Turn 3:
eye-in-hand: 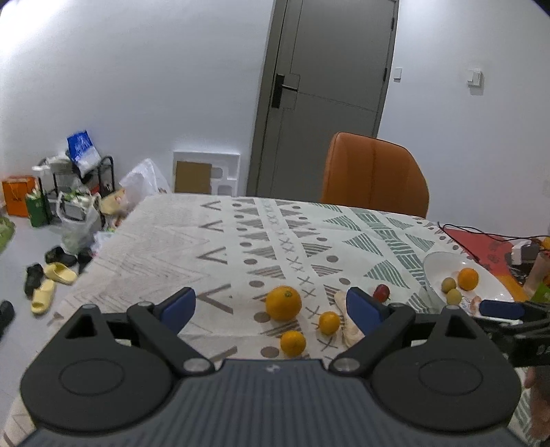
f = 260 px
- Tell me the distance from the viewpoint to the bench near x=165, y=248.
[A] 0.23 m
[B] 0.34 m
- B
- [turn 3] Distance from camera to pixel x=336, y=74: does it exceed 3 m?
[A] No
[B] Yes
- A
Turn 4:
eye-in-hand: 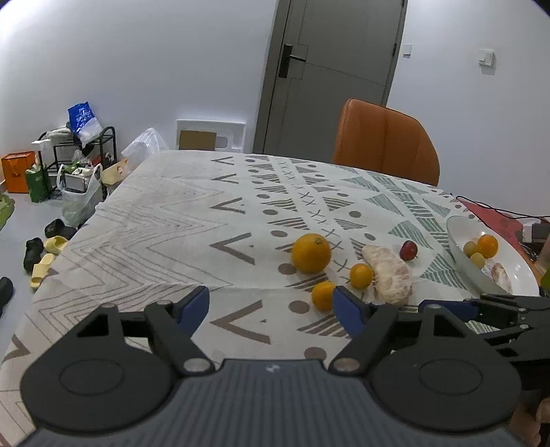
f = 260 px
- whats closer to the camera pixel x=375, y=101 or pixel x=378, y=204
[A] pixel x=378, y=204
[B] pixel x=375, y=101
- A
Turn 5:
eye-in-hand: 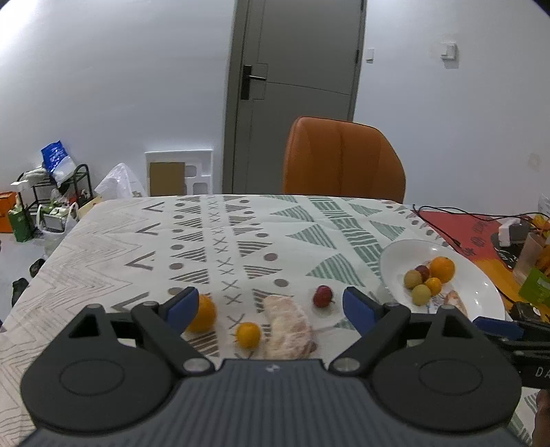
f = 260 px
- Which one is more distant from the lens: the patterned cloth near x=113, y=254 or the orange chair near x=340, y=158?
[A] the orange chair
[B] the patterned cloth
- A
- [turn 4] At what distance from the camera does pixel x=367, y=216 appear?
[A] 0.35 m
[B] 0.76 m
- A
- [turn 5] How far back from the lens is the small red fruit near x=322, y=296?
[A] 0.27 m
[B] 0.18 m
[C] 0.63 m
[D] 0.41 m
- A
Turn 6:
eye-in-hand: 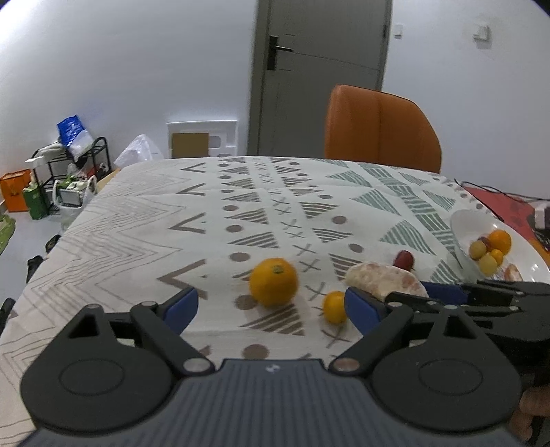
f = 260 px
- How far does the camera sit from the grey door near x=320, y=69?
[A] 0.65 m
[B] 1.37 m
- B
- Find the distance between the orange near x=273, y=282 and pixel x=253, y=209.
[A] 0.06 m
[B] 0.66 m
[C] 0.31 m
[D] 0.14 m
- D
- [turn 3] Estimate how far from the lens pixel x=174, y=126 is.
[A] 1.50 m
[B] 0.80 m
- A
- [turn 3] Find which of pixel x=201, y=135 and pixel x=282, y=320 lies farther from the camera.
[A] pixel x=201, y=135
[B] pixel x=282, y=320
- A
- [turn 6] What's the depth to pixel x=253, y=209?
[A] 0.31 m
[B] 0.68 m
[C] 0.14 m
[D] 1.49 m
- A
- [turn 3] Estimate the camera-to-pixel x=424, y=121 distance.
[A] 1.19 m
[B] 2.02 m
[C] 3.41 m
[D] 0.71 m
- A
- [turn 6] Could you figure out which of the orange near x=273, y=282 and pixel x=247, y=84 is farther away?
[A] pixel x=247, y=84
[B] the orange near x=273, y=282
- A
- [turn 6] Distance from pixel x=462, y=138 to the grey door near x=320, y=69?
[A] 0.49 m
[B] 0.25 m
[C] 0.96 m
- C
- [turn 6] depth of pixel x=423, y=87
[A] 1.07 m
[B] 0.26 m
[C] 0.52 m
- A
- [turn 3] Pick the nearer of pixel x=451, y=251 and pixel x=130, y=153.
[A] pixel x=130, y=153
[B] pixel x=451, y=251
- B
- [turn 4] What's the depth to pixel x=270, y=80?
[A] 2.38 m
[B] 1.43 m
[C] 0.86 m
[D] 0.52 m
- B
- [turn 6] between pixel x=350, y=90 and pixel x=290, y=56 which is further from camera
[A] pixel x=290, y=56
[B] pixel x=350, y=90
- A
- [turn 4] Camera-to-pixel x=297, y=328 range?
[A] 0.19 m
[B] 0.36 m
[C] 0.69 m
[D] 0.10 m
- A
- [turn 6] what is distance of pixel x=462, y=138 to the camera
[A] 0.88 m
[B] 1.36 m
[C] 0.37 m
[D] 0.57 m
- A
